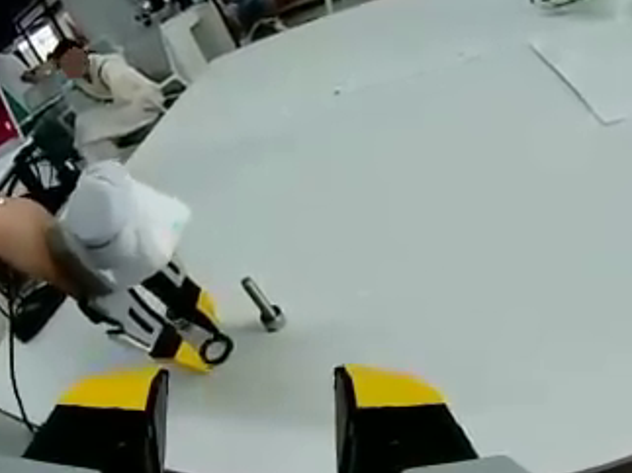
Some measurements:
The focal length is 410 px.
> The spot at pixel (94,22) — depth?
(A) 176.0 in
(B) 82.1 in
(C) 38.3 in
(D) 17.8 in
A
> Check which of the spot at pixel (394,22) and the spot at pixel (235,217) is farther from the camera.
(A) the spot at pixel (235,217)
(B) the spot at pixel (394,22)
B
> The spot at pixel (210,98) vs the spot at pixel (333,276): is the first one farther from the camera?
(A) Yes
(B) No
A
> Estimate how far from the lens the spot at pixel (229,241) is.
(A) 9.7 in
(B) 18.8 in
B
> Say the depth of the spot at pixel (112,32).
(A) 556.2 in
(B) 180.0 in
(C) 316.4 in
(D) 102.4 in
B
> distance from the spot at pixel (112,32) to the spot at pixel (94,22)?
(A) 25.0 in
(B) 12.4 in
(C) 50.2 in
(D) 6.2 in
B
